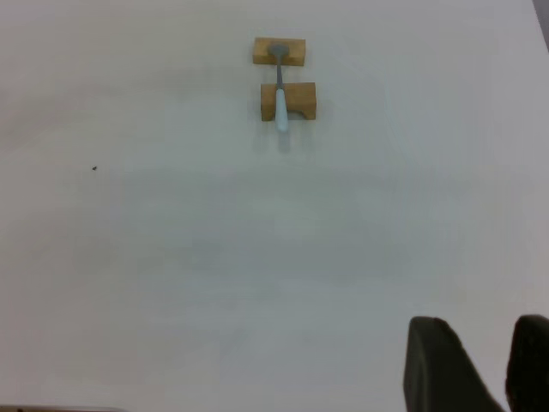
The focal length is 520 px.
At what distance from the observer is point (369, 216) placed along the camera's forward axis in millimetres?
545

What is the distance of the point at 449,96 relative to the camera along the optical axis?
2.031ft

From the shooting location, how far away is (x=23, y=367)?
47.3cm

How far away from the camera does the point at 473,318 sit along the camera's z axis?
496 mm

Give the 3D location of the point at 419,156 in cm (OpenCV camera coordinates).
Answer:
(16.5, -6.0, 58.0)

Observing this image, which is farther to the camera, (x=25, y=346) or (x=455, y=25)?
(x=455, y=25)

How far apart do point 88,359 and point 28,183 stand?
207mm

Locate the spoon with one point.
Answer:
[280,95]

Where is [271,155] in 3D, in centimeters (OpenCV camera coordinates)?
(0.2, -6.1, 58.1)

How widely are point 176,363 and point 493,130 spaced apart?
42.6cm

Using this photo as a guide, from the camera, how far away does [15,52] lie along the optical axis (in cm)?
64.7

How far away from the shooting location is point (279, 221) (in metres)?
0.54

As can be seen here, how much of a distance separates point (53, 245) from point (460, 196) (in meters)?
0.42

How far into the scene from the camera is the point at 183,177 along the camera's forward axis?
1.860 ft

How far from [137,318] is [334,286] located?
19.0 cm

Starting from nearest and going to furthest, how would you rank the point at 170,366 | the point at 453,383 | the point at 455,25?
the point at 453,383 → the point at 170,366 → the point at 455,25

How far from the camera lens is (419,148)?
1.922 feet

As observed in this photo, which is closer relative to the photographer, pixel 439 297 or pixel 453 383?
pixel 453 383
